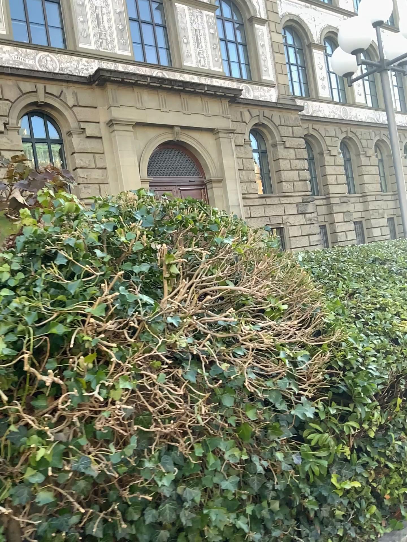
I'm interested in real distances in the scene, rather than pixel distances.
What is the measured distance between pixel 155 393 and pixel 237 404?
39cm

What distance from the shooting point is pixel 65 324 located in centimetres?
177

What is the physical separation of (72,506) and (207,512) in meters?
0.62

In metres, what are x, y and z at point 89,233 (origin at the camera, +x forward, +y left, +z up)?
(2.05, 0.52, 0.15)

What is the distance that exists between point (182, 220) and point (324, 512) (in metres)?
1.62

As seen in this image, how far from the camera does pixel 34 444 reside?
151 centimetres

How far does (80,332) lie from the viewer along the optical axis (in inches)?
70.7

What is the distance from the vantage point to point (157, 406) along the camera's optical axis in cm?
177

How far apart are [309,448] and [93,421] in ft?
3.77

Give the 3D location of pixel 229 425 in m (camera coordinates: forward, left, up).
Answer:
(1.91, -0.11, -0.68)

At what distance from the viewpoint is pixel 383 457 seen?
8.17 feet

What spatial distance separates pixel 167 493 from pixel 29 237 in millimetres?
1220

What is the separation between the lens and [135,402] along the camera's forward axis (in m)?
1.75

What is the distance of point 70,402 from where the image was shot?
166cm

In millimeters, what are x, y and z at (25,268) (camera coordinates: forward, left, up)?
(2018, 795, -17)

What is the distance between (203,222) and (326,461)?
4.54ft

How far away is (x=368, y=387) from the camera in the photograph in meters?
2.50

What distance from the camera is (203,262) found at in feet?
7.14
